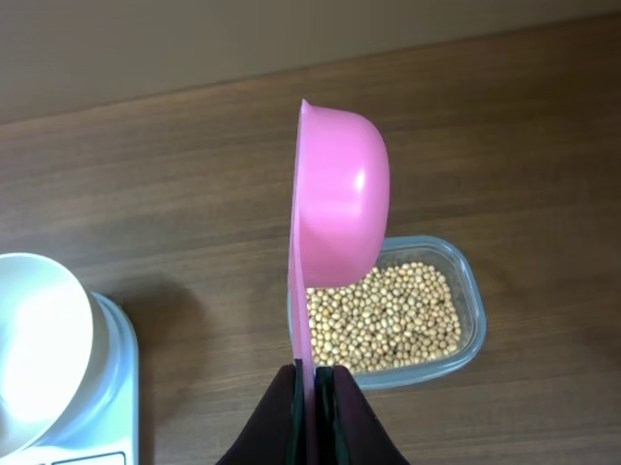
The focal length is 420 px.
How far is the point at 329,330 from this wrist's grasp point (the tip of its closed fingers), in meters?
0.264

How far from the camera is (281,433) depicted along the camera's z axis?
0.063 meters

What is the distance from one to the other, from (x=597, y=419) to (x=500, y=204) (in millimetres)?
221

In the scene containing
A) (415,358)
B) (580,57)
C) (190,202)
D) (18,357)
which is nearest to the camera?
(415,358)

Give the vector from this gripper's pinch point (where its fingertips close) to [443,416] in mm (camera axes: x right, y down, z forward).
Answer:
(120, 133, 284)

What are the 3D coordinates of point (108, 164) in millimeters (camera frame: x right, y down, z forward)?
(-252, -84, 522)

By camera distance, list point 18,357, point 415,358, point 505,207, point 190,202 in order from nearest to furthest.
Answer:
point 415,358 < point 18,357 < point 505,207 < point 190,202

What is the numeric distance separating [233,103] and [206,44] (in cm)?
7.6

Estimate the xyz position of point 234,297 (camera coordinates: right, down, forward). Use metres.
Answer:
(-0.079, 0.068, 0.440)

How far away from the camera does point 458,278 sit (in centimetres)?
36.6

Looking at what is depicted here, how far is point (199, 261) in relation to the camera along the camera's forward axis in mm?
460

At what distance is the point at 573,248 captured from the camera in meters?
0.428

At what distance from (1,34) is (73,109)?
12.2 cm

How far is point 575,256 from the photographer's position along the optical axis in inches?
16.73

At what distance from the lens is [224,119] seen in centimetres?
53.4

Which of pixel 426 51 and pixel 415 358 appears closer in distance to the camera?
pixel 415 358

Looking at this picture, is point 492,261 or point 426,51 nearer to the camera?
point 492,261

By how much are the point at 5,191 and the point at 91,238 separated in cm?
14.3

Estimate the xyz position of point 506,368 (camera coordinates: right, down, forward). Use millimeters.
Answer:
(184, 128, 389)

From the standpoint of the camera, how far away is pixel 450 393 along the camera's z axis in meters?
0.385

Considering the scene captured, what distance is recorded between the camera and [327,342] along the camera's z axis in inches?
13.71

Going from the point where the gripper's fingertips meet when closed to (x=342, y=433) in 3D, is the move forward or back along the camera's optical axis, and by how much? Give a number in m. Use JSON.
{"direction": "back", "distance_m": 0.032}

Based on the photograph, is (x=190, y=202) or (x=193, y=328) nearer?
(x=193, y=328)

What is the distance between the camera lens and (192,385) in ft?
1.342

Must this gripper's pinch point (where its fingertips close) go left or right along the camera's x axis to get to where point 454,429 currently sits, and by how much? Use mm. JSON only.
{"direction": "right", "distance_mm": 129}

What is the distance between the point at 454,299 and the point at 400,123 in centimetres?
23.5

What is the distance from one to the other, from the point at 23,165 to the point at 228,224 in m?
0.288
